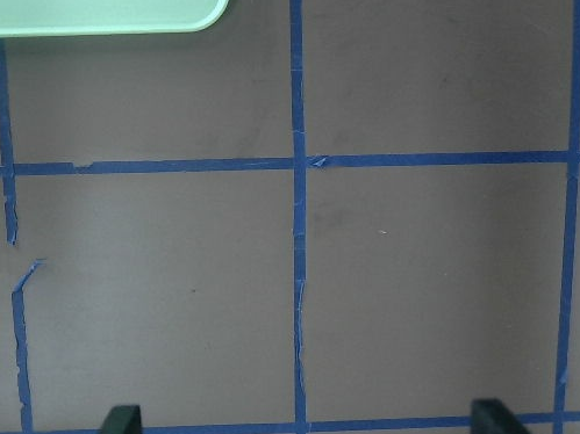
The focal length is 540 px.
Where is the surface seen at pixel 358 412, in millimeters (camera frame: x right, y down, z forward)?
(63, 182, 502)

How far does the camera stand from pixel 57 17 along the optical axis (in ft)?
1.403

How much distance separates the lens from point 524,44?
0.465m

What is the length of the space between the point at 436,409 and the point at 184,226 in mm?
288

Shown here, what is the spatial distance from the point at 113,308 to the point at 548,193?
39.6 cm

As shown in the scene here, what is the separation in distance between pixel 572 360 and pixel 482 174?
0.197m

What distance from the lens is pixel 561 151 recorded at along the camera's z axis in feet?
1.580

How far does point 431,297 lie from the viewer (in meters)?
0.492

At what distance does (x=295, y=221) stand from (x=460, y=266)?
15.4 cm

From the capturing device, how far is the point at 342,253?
479 mm

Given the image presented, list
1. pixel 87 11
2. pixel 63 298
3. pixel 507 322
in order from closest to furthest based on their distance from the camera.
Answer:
pixel 87 11 → pixel 63 298 → pixel 507 322

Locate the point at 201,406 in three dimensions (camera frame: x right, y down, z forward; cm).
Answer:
(-8.1, 17.4, 48.8)

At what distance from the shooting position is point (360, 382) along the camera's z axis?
498mm

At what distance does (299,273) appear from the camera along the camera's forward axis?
18.81 inches

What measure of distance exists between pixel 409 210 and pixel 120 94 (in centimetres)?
26.6

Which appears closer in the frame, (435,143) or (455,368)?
(435,143)

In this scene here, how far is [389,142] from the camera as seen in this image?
468mm

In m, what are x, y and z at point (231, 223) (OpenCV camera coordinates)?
(-0.050, 0.006, 0.466)

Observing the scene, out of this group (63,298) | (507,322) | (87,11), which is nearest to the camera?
(87,11)

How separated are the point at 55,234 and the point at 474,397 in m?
0.407

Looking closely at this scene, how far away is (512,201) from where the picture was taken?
0.485 metres

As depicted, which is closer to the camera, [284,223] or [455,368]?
[284,223]

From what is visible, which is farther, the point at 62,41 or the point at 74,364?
the point at 74,364
